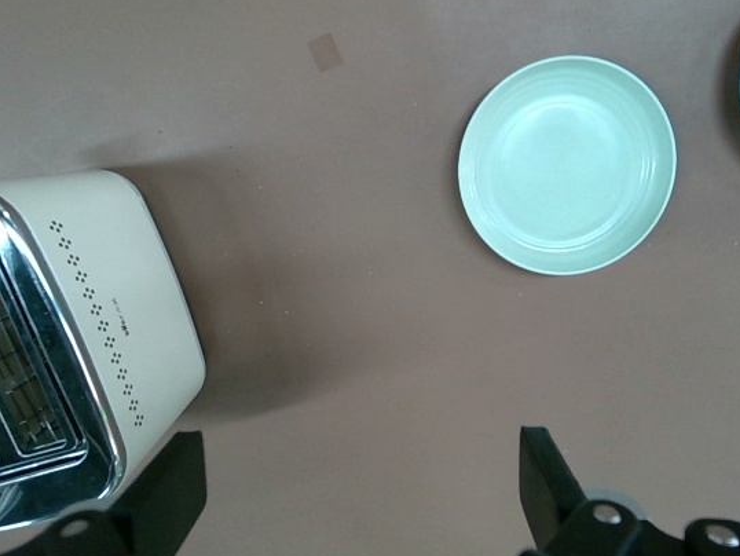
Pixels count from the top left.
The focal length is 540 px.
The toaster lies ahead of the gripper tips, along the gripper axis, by 20 cm.
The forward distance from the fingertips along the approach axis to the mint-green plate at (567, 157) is 35 cm.
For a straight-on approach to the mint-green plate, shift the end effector 17 cm to the right and 11 cm up.
